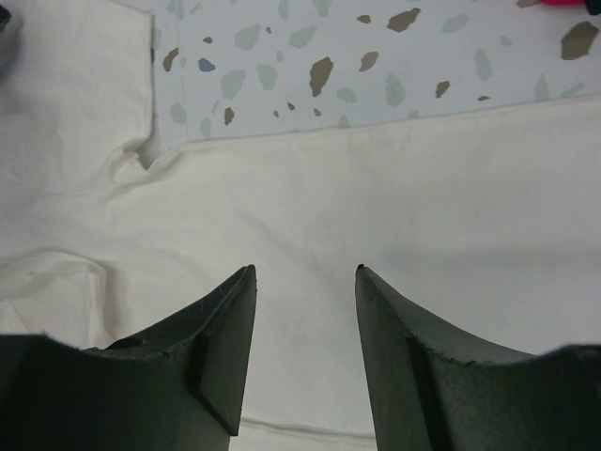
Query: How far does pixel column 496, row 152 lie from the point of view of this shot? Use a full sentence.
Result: The depth at pixel column 496, row 152 is 0.204 m.
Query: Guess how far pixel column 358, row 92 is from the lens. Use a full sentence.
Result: Pixel column 358, row 92 is at a depth of 0.230 m.
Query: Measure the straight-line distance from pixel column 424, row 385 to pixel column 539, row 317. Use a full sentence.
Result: The real-world distance between pixel column 424, row 385 and pixel column 539, row 317 is approximately 0.179 m.
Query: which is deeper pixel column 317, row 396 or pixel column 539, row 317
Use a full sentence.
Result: Depth comparison of pixel column 317, row 396 and pixel column 539, row 317: the farther is pixel column 317, row 396.
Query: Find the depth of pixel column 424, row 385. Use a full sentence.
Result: Relative to the camera, pixel column 424, row 385 sits at a depth of 0.063 m.
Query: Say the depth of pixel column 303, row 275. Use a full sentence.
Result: The distance between the lens and pixel column 303, row 275 is 0.255 m.
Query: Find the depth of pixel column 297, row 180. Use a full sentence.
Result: Pixel column 297, row 180 lies at roughly 0.251 m from the camera.
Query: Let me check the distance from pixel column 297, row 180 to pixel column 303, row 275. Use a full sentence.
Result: The segment joining pixel column 297, row 180 and pixel column 303, row 275 has a length of 0.065 m.
